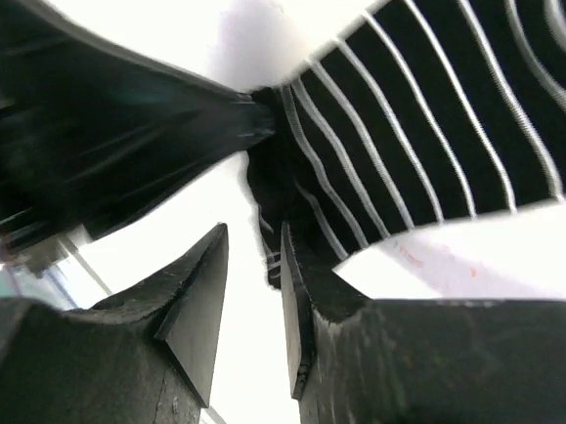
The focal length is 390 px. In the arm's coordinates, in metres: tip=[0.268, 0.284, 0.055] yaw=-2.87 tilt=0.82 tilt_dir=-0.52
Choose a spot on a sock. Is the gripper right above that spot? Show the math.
Sock: pixel (416, 122)
Going straight down, the gripper lands at: (306, 206)
Error right in the image ≈ 0.045 m
Error up in the image ≈ 0.042 m
Image right, in the arm's axes = (cos(yaw), sin(yaw)) = (cos(-2.87), sin(-2.87)) = (-0.963, -0.268)
Image up, in the arm's axes = (-sin(yaw), cos(yaw)) = (0.268, -0.963)
Move = error right × image right + error up × image up = 0.045 × (-0.963, -0.268) + 0.042 × (0.268, -0.963) = (-0.032, -0.053) m
Target = tip + move = (0.268, 0.284) + (-0.032, -0.053) = (0.236, 0.231) m
Length of the move = √((-0.032)² + (-0.053)²) = 0.062 m
Lined up (within 0.02 m)? 0.062 ≥ 0.02, so no
